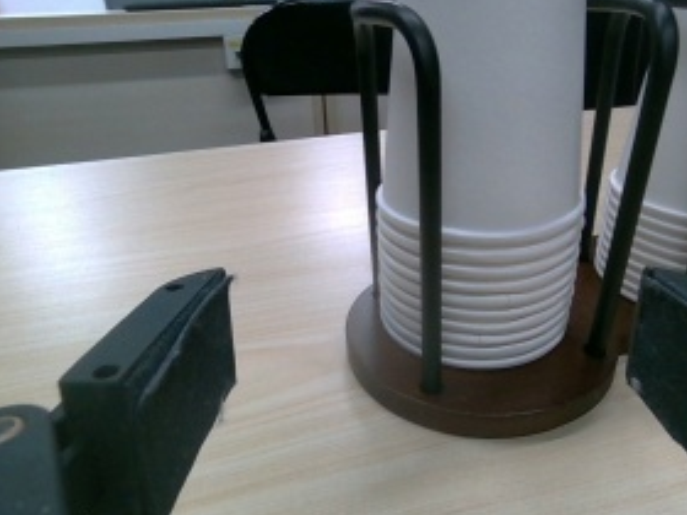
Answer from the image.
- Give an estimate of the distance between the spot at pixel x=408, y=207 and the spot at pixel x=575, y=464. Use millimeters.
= 97
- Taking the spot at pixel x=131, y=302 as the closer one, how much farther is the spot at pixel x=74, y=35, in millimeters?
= 1087
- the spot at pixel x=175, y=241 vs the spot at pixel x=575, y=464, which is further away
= spot at pixel x=175, y=241
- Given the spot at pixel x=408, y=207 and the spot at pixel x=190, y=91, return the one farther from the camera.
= spot at pixel x=190, y=91
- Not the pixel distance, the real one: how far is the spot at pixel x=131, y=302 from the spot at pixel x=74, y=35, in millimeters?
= 1346
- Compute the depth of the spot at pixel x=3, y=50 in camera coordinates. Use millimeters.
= 1339
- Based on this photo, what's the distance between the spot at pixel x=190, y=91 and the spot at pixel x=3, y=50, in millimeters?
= 430
